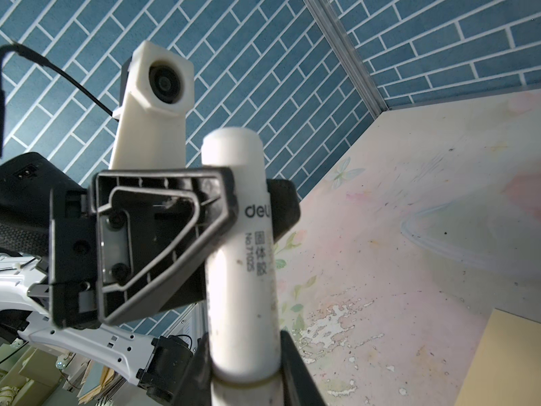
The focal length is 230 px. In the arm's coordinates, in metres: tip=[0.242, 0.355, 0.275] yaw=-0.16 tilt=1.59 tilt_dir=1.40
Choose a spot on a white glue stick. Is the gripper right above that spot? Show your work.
White glue stick: pixel (241, 282)
Where the gripper would land: (241, 343)
Error right in the picture ≈ 0.026 m
Error up in the picture ≈ -0.008 m (as if seen from straight overhead; perspective puts the point's pixel above the landing spot)
Picture right, in the arm's axes = (cos(yaw), sin(yaw)) = (cos(-0.16), sin(-0.16)) = (0.987, -0.159)
Picture up, in the arm's axes = (-sin(yaw), cos(yaw)) = (0.159, 0.987)
Move = error right × picture right + error up × picture up = 0.026 × (0.987, -0.159) + (-0.008) × (0.159, 0.987) = (0.024, -0.012) m
Goal = tip + move = (0.242, 0.355) + (0.024, -0.012) = (0.266, 0.343) m
Length of the move = √(0.024² + (-0.012)²) = 0.027 m
Lined up (within 0.02 m)? 0.027 ≥ 0.02, so no
